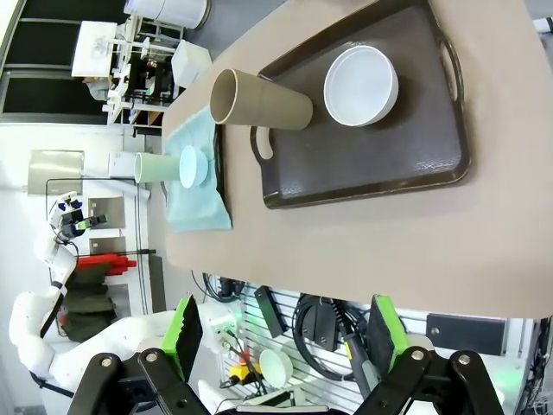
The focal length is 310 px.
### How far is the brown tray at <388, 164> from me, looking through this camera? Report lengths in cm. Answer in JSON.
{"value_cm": 44.0}

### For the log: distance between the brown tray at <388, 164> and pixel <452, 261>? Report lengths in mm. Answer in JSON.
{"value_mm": 168}

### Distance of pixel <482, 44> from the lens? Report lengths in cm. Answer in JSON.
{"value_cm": 28.6}

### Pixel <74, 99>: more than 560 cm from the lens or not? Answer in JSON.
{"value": false}

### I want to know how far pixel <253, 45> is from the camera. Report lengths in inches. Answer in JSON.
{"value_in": 28.7}

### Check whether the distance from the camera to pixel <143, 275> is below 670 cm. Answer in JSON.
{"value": true}

